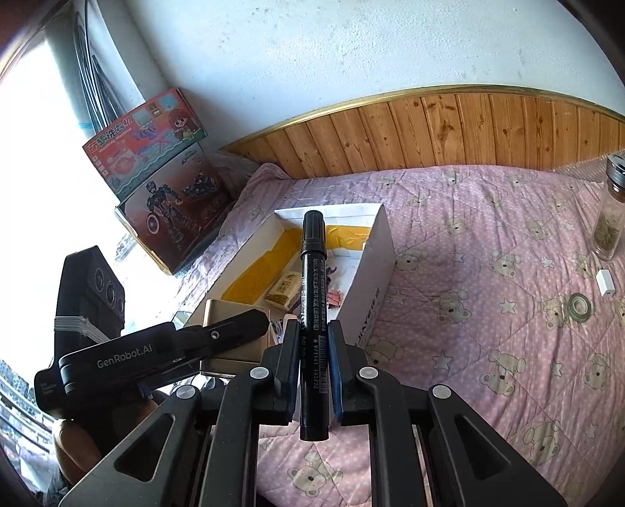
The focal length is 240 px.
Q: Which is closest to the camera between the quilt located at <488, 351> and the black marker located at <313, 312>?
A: black marker
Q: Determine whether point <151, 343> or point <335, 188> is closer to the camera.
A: point <151, 343>
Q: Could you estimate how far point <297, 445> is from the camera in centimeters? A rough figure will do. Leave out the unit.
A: 25
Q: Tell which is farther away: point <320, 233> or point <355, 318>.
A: point <355, 318>
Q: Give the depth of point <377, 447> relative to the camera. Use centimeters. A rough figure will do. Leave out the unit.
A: 5
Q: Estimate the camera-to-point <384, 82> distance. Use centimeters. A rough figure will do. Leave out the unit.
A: 47
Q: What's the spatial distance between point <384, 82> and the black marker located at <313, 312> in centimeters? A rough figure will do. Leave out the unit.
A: 63
